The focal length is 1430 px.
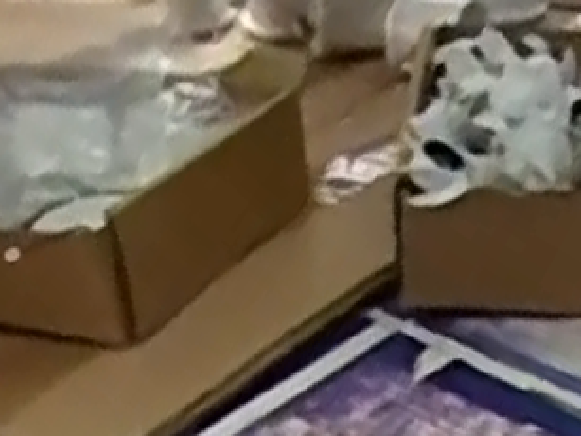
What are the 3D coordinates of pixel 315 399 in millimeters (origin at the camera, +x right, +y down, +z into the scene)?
(11, 82, 646)

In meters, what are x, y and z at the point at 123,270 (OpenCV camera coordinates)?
(-0.077, 0.024, 0.668)

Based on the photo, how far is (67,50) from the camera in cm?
80.2

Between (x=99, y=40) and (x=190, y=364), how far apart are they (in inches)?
7.38

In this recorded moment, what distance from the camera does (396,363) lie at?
662 mm

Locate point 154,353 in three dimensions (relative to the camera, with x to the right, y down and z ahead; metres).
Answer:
(-0.077, 0.077, 0.810)

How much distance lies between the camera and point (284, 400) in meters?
0.66

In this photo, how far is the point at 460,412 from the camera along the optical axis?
62.1 centimetres

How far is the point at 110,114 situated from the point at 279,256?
4.75 inches

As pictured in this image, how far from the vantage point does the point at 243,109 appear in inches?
31.09

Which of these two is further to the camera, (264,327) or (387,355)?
(264,327)

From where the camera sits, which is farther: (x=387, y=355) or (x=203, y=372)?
(x=203, y=372)

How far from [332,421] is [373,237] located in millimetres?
142

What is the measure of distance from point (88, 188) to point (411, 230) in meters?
0.17

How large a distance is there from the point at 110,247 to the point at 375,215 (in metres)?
0.15

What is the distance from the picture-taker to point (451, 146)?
2.186 ft

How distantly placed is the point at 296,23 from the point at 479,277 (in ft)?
1.26

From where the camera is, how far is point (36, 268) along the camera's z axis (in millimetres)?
677

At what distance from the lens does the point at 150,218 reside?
0.67 m

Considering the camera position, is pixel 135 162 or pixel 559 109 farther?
pixel 135 162

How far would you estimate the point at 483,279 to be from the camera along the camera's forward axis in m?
0.68
